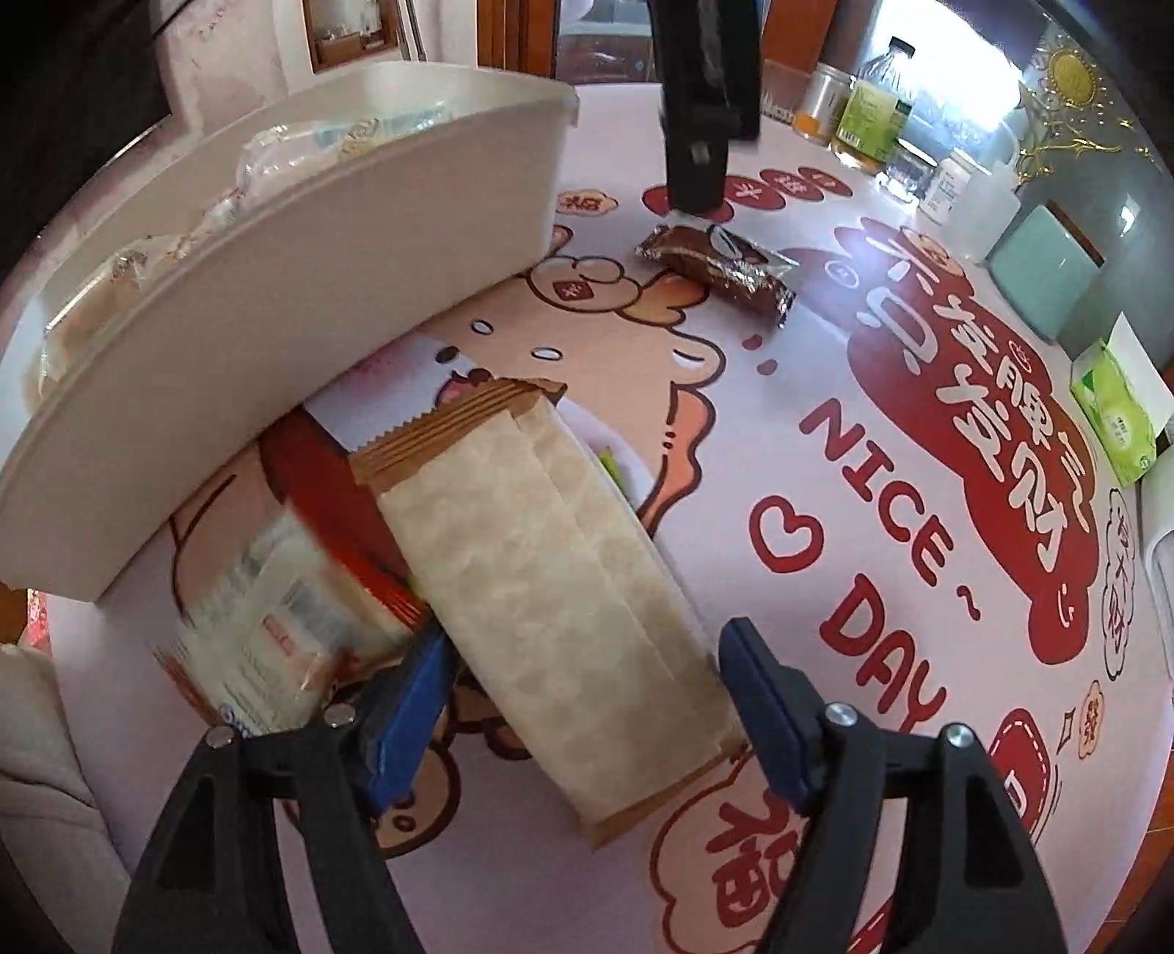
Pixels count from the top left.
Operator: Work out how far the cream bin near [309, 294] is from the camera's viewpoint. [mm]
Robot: about 114 mm
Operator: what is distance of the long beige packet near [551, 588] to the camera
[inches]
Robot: about 4.1 in
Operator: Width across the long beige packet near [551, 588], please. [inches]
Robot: about 2.2 in
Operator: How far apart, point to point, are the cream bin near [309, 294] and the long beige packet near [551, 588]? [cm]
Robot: about 12.2 cm
